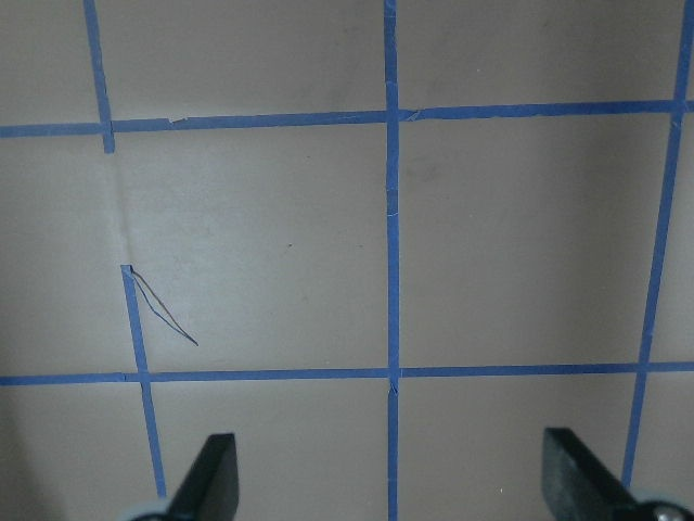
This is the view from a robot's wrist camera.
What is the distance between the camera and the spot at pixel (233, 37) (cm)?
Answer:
~41.1 centimeters
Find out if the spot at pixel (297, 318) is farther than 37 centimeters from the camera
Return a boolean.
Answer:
true
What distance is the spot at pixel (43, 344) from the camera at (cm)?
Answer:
~49.1 centimeters
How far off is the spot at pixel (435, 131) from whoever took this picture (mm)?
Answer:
~428 millimeters
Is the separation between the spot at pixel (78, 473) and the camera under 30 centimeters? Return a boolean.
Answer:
false
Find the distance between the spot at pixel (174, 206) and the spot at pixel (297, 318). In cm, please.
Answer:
~15.1 centimeters
